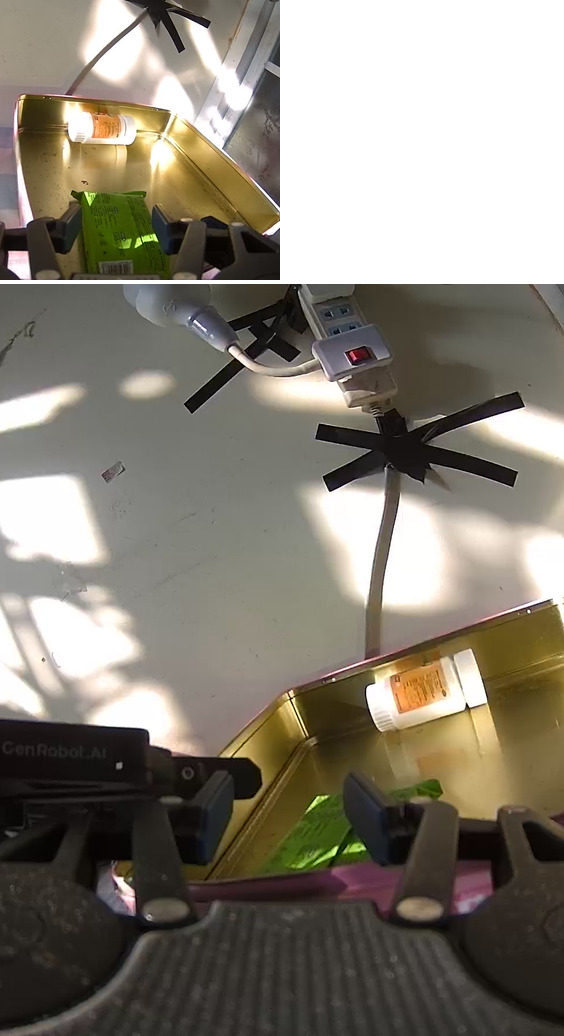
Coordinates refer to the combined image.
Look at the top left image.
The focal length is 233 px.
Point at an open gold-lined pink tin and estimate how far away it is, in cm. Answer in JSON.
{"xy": [230, 170], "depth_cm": 34.5}
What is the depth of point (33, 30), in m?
0.30
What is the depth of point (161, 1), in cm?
34.3
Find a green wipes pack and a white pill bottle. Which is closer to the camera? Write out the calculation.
Green wipes pack: pixel (121, 229), depth ~ 21.8 cm
White pill bottle: pixel (103, 133), depth ~ 36.7 cm
Depths: 21.8 < 36.7
Closer: green wipes pack
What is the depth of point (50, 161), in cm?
32.2
